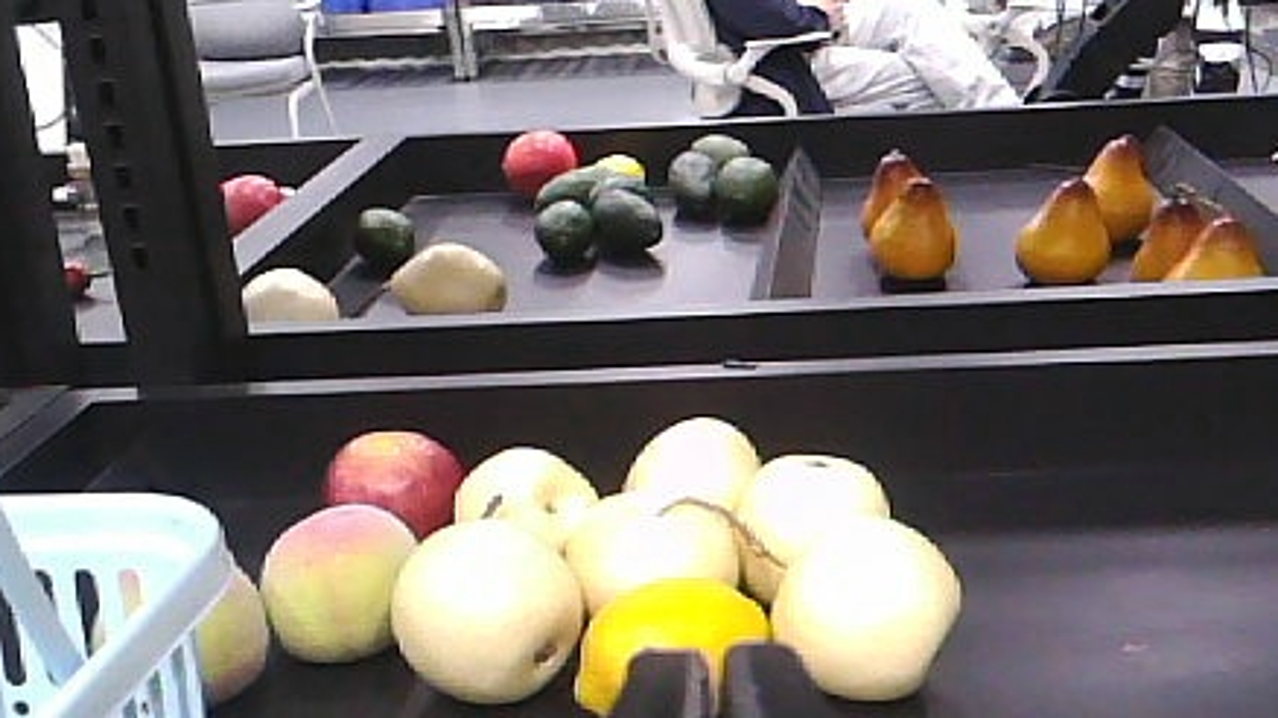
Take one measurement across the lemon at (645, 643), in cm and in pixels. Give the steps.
Physical span ≈ 8.4 cm
Opposite edges: (581, 661), (764, 611)
Apparent span = √((764 - 581)² + (661 - 611)²) = 190 px
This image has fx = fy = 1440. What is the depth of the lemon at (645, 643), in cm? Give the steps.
Distance = focal length · physical span / apparent span = 1440 · 8.4 / 190 = 63.7 cm
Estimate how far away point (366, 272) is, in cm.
134.1
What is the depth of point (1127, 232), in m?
1.274
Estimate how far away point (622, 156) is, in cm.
162.3
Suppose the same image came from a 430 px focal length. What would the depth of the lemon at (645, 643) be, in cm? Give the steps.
Distance = focal length · physical span / apparent span = 430 · 8.4 / 190 = 19.0 cm
